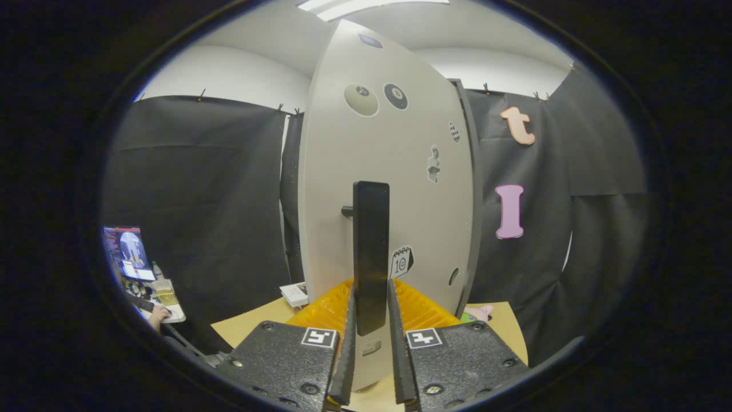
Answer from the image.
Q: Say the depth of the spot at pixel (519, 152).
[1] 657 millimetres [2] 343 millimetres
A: [1]
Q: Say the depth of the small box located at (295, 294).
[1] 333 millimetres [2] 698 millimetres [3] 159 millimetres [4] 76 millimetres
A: [2]
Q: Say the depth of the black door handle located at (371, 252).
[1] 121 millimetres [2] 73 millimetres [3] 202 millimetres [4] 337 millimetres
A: [1]
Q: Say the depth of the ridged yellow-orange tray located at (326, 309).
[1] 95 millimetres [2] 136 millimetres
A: [1]
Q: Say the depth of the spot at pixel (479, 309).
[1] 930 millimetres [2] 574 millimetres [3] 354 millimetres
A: [2]
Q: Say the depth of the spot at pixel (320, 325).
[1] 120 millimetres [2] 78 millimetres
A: [2]
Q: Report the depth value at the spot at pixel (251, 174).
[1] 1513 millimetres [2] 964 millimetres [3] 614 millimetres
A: [2]
